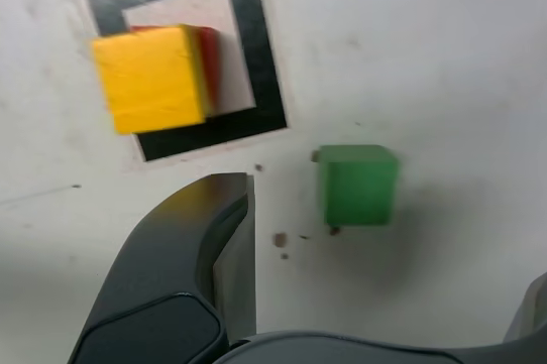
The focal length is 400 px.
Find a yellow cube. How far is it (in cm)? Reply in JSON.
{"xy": [152, 76], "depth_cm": 17.9}
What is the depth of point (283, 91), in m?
0.234
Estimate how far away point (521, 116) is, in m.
0.229
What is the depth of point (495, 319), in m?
0.288
